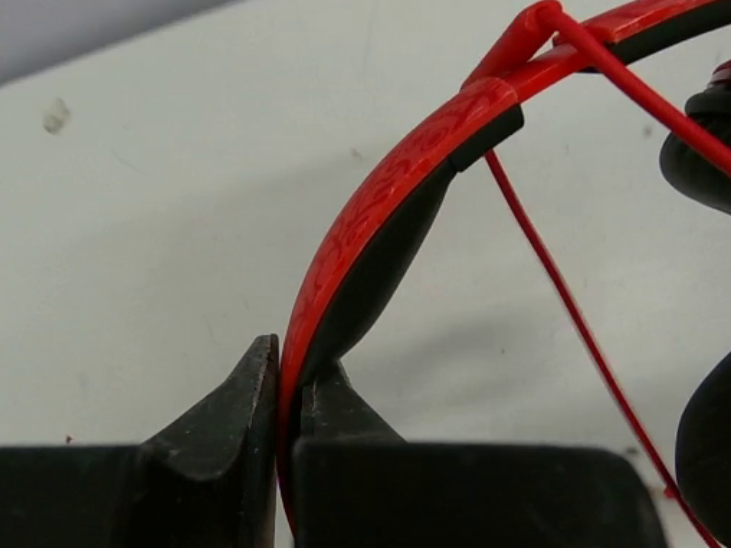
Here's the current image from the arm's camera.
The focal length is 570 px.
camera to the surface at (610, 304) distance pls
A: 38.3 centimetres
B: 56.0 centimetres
A
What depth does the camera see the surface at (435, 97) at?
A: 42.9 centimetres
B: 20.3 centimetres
A
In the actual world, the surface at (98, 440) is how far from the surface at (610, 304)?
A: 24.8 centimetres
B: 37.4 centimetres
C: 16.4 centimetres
B
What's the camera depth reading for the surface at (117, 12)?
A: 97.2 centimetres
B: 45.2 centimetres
B
